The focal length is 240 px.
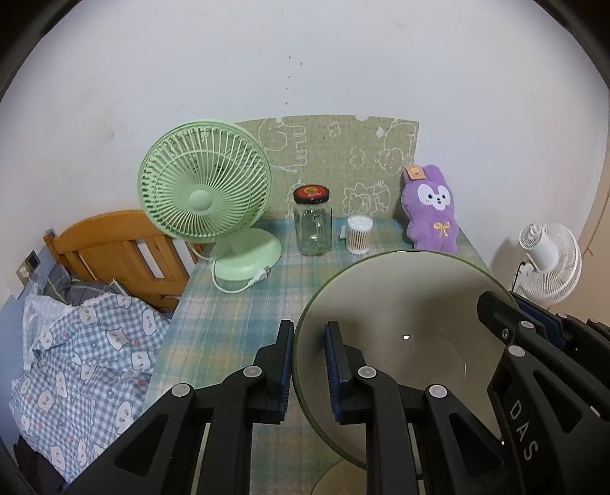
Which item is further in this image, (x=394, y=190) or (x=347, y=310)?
(x=394, y=190)

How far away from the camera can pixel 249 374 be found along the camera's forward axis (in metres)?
0.08

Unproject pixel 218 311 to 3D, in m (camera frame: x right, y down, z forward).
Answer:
(-0.170, 0.087, 0.418)

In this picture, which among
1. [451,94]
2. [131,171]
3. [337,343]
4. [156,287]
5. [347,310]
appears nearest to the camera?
[337,343]

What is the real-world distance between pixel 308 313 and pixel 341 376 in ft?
0.14

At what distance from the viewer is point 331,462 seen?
0.22 m

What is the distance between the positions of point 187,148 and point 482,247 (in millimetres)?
885

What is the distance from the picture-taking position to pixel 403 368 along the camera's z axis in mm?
135

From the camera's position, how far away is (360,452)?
0.232 feet

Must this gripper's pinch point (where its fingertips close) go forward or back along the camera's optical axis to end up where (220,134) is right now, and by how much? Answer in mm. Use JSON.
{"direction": "forward", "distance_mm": 131}

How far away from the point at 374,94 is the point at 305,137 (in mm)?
188

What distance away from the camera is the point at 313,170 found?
1.723 feet

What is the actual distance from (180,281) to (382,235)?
67.6 cm

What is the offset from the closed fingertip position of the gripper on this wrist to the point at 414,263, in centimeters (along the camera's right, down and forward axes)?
(6.7, -3.6, 0.5)

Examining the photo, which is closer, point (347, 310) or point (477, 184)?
point (347, 310)

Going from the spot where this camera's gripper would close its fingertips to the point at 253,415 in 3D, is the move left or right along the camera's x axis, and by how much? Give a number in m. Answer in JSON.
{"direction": "left", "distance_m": 0.018}

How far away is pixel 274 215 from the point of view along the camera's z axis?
2.000ft

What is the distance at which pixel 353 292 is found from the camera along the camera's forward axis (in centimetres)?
13.2

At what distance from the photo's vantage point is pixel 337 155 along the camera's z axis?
50.0cm

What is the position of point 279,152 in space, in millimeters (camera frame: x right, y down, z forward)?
(-66, -261, 496)

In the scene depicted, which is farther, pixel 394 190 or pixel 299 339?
pixel 394 190

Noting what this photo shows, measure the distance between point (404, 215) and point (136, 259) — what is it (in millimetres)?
885

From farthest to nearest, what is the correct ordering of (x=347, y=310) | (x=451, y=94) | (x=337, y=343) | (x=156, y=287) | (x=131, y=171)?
1. (x=156, y=287)
2. (x=131, y=171)
3. (x=451, y=94)
4. (x=347, y=310)
5. (x=337, y=343)

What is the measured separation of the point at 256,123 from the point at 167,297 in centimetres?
73.1

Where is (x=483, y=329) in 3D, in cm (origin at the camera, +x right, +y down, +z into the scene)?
(10.8, 4.0, 11.0)

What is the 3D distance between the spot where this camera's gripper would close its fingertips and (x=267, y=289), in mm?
333

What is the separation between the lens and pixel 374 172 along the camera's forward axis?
1.716ft
